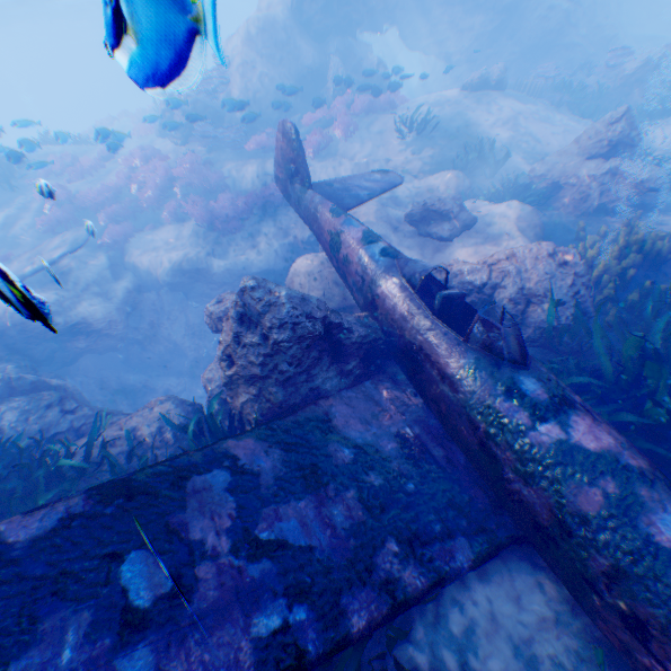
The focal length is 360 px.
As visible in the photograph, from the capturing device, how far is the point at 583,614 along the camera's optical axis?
11.8ft

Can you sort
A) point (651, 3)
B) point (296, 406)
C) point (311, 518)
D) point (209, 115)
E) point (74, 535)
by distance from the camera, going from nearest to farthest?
point (74, 535)
point (311, 518)
point (296, 406)
point (209, 115)
point (651, 3)

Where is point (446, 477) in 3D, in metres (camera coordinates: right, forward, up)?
(1.36, 4.45, -1.76)

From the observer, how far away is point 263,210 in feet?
49.9

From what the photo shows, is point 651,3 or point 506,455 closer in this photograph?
point 506,455

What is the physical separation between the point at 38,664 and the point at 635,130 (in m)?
15.0

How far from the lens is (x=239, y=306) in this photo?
4985mm

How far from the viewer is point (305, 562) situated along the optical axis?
330 cm

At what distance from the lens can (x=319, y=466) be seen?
424 cm

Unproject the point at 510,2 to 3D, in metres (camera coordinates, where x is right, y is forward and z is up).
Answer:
(8.94, 18.70, 17.03)

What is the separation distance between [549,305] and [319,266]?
15.0 feet

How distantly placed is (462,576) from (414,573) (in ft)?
1.86

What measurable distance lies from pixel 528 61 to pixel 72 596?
2695cm

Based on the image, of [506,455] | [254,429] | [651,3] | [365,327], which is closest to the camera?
[506,455]

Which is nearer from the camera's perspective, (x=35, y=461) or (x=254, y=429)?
(x=254, y=429)

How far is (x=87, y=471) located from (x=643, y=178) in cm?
1349

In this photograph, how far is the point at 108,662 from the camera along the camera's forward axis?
7.78 feet

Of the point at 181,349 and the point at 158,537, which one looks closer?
the point at 158,537

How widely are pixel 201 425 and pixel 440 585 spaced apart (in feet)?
12.8

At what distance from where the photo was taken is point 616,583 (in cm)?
319

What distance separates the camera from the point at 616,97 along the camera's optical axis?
16.9m

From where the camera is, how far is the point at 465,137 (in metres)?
14.0

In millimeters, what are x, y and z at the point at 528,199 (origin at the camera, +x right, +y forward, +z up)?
(5705, 10769, 4036)
